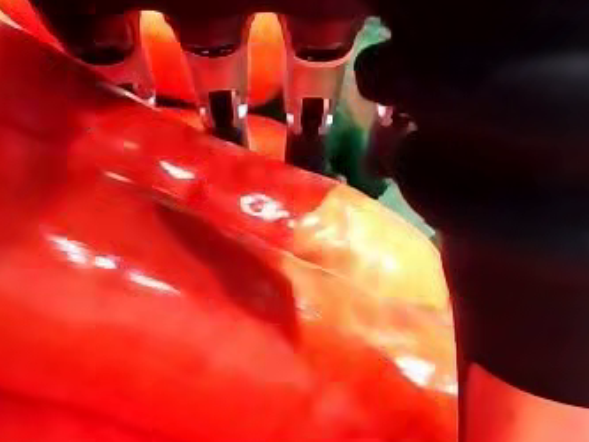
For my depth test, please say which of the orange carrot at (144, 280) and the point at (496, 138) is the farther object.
The orange carrot at (144, 280).
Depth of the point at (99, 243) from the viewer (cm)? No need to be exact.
About 8 centimeters.
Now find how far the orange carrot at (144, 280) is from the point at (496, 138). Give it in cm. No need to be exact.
About 6 centimeters.
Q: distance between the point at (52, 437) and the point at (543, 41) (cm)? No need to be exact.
About 9 centimeters.
